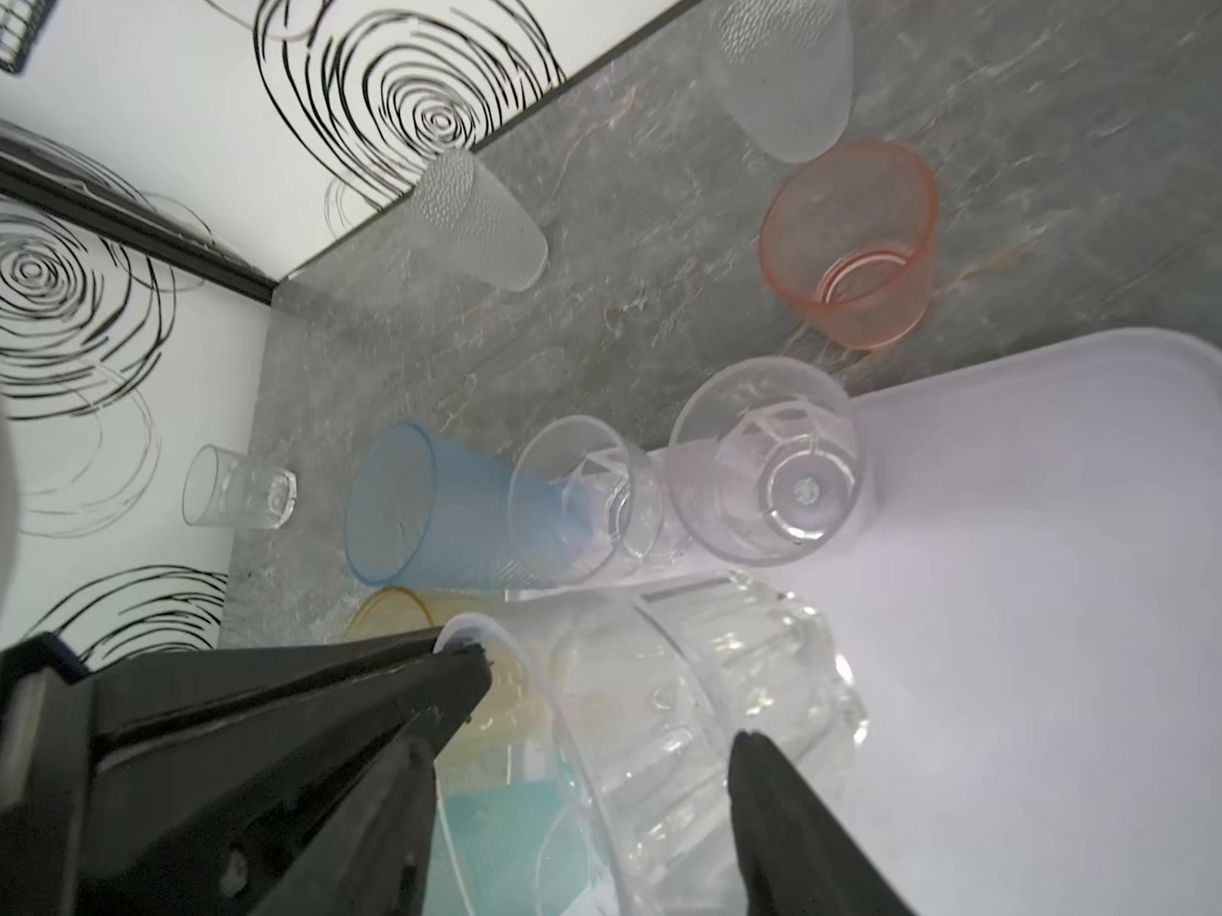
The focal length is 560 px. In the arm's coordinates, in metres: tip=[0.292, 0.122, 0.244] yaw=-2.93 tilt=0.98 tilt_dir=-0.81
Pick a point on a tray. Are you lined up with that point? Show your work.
Tray: pixel (1128, 747)
Spot straight below the gripper: (869, 682)
Offset right in the image ≈ 0.088 m
Offset up in the image ≈ -0.019 m
Image right, in the arm's axes = (cos(yaw), sin(yaw)) = (cos(-2.93), sin(-2.93)) = (-0.978, -0.210)
Image up, in the arm's axes = (-sin(yaw), cos(yaw)) = (0.210, -0.978)
Move = offset right * image right + offset up * image up = 0.088 * (-0.978, -0.210) + (-0.019) * (0.210, -0.978) = (-0.090, 0.000) m
New position = tip + move = (0.292, 0.122) + (-0.090, 0.000) = (0.202, 0.122) m
Distance to move = sqrt((-0.090)^2 + 0.000^2) = 0.090 m
Lined up (within 0.02 m)? 0.090 >= 0.02, so no
